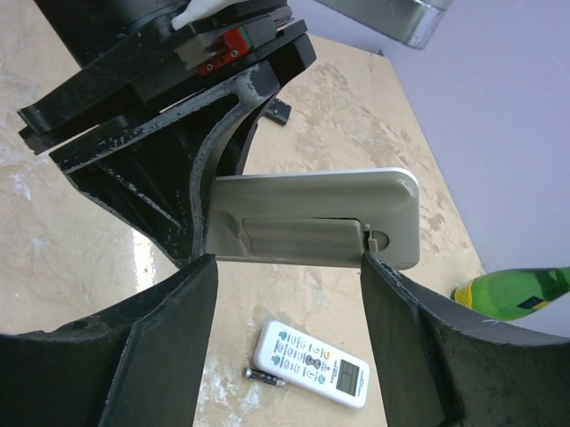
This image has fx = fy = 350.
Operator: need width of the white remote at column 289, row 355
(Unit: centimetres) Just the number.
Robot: 4.9
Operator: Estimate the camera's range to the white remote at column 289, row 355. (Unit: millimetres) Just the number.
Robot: 348
